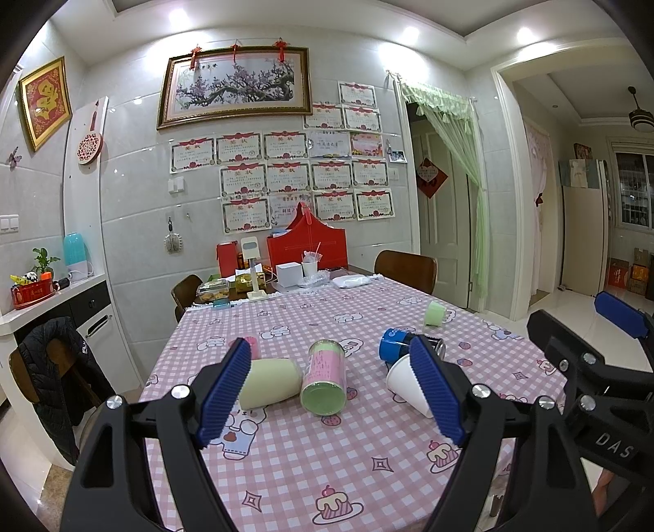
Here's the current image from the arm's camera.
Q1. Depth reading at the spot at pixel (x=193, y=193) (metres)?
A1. The camera sees the spot at pixel (x=193, y=193) at a depth of 1.25 meters.

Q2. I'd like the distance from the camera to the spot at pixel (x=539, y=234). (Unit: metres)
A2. The spot at pixel (x=539, y=234) lies at roughly 2.01 meters from the camera.

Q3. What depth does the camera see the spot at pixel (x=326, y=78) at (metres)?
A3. The camera depth at the spot at pixel (x=326, y=78) is 1.36 meters.

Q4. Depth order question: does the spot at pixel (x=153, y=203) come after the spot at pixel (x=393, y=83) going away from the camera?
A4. No.

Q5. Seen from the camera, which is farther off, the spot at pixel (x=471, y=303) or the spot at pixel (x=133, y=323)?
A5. As for the spot at pixel (x=471, y=303) and the spot at pixel (x=133, y=323), the farther away is the spot at pixel (x=471, y=303).

